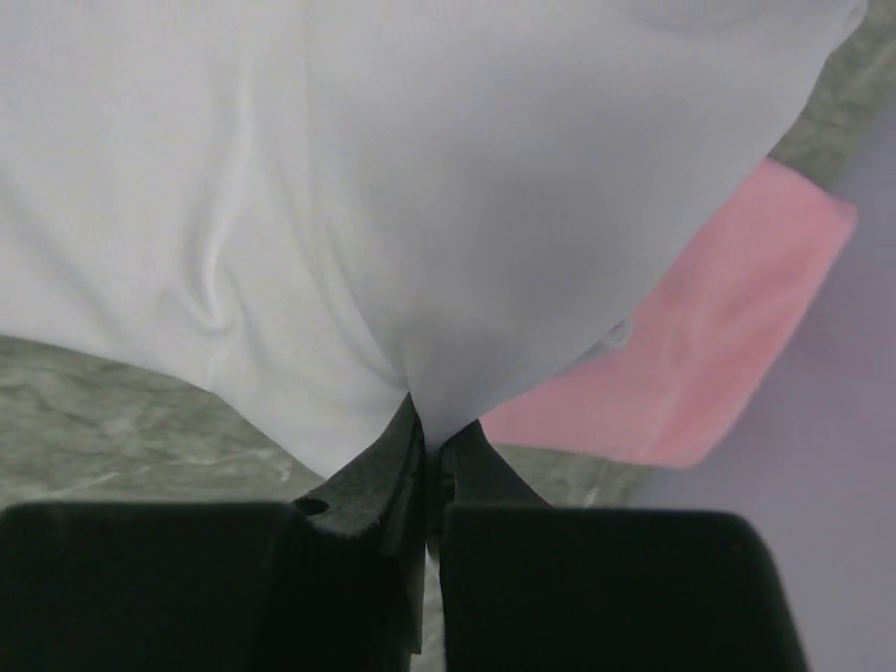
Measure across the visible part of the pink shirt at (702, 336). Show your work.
Real size ~ 21.8 cm
Opposite edges: (578, 451), (847, 203)
Size in the image = sqrt((847 - 578)**2 + (451 - 203)**2) = 366 px
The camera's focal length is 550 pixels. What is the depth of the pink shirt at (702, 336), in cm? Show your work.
Distance from the camera = focal length * real size / size in the image = 550 * 21.8 / 366 = 32.8 cm
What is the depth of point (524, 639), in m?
0.029
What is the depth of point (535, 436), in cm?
32.5
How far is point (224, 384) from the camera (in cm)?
22.1
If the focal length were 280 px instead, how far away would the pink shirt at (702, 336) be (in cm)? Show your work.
Distance from the camera = focal length * real size / size in the image = 280 * 21.8 / 366 = 16.7 cm
